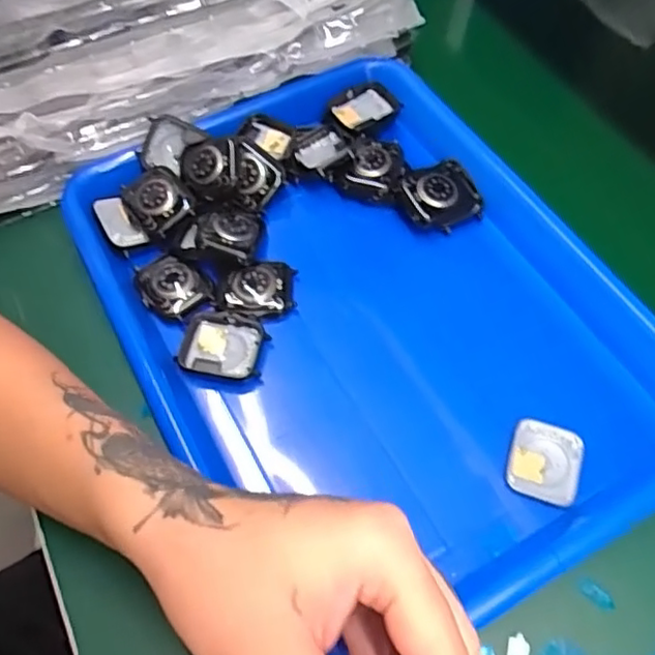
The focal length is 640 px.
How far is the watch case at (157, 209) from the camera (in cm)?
39.6
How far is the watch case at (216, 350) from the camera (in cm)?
35.9
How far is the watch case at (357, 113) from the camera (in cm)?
43.8
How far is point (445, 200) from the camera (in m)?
0.392
